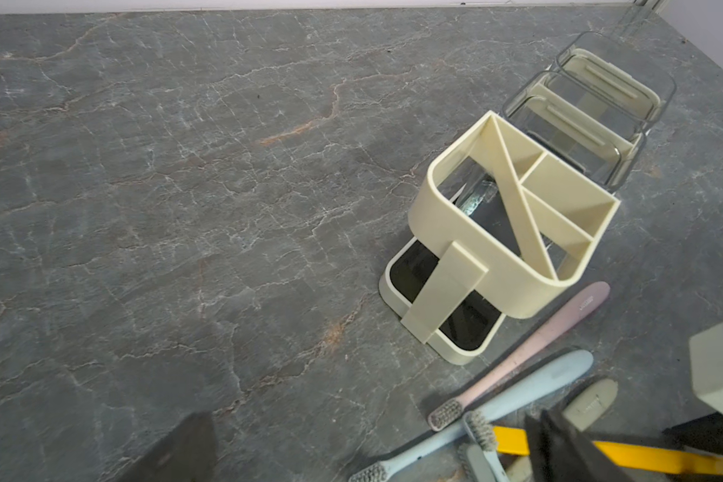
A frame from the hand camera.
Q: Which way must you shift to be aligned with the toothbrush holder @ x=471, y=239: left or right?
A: Hmm, right.
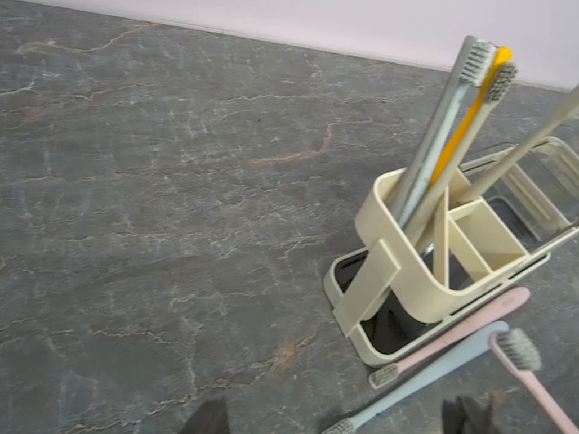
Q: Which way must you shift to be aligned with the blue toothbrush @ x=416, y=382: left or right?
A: Hmm, right.
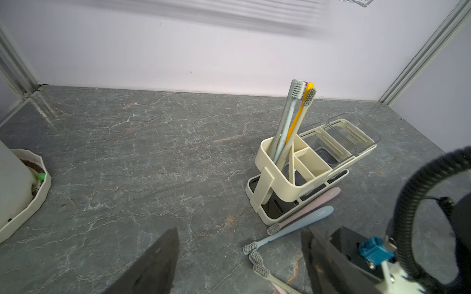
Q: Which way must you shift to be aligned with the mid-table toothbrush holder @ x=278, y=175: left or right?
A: Hmm, right.
